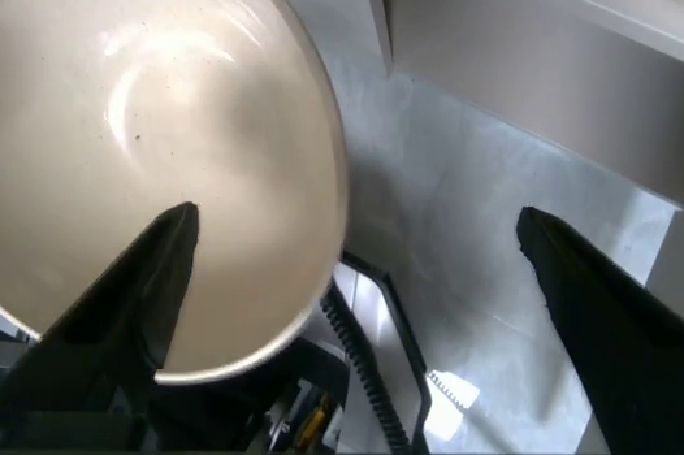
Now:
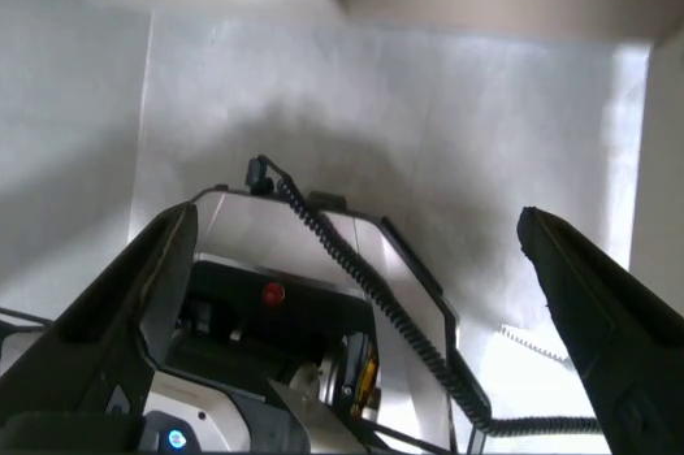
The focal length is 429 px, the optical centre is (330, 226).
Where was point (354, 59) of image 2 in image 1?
[381, 99]
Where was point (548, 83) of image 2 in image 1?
[568, 191]
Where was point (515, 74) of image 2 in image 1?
[540, 171]
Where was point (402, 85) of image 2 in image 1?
[423, 143]
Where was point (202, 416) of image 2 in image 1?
out of view
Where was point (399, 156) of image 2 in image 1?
[399, 216]
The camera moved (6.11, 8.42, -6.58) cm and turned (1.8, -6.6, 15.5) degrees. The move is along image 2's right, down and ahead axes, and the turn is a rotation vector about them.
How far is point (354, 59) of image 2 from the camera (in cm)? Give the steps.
Match in image 1: (381, 99)
Lens distortion: small
Corrected for the turn = (381, 99) rotated by (-1.8, 6.6, -15.5) degrees = (396, 96)
Shift in x = 396 - 354 = 42 px
Pixels from centre = 396 - 330 = 66 px
Depth = (focal length × move right - pixels from centre × move ahead) / shift = (429 × 6.11 - 66 × (-6.58)) / 42 = (2621.19 - (-434.28)) / 42 = 3055.47 / 42 = 72.7 cm
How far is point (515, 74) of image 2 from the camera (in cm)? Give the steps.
Match in image 1: (540, 171)
Lens distortion: small
Corrected for the turn = (540, 171) rotated by (-1.8, 6.6, -15.5) degrees = (581, 117)
Shift in x = 581 - 515 = 66 px
Pixels from centre = 581 - 330 = 251 px
Depth = (focal length × move right - pixels from centre × move ahead) / shift = (429 × 6.11 - 251 × (-6.58)) / 66 = (2621.19 - (-1651.58)) / 66 = 4272.77 / 66 = 64.7 cm
